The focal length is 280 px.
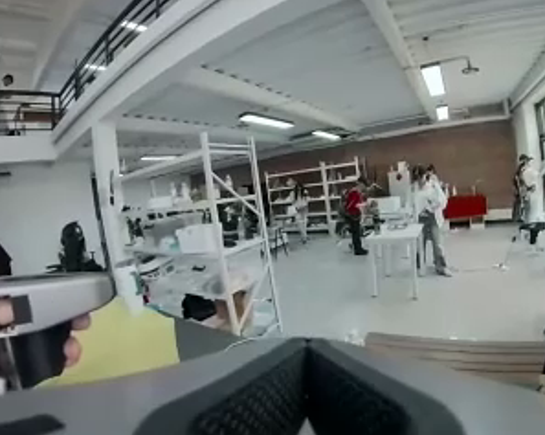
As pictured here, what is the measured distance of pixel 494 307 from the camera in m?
2.164

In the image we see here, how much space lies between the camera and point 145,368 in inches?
38.64

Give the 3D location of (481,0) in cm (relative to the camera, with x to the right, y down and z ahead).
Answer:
(173.5, -186.9, 155.8)

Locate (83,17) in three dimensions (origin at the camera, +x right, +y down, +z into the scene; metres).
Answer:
(-3.946, -3.902, 4.327)

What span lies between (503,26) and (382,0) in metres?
1.583

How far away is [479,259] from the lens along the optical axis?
3421 millimetres

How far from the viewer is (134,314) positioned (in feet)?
3.930

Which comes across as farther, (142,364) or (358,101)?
(358,101)

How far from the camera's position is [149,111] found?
4011 mm

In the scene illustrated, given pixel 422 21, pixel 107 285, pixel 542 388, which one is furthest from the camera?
pixel 422 21

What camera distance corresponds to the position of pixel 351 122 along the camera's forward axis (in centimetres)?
575.6

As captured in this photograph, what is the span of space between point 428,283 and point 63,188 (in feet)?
24.041

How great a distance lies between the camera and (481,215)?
4936mm

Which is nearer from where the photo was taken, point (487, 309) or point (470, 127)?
point (487, 309)

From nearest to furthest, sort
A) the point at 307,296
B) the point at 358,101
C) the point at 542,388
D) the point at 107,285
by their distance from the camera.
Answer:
the point at 107,285 → the point at 542,388 → the point at 307,296 → the point at 358,101

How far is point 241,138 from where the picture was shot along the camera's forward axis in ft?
20.153

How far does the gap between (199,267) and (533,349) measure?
2657 mm

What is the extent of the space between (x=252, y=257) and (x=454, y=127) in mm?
5042

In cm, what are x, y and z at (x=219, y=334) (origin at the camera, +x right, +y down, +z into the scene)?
(-48.6, 104.1, 238.2)

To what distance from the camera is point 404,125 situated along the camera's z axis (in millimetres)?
5411

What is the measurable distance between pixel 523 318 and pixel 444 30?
2.931m

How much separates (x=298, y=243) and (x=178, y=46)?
543.3cm

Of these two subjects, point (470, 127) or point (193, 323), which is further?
point (470, 127)
